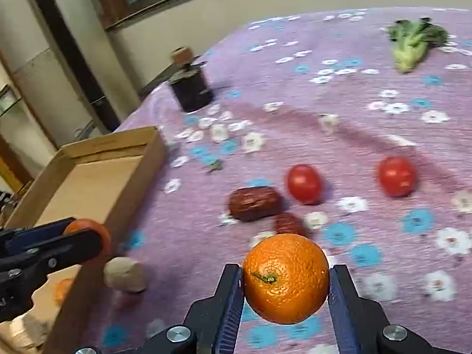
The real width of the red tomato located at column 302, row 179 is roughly 2.7 centimetres.
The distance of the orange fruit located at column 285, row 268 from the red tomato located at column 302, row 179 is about 13.5 centimetres.
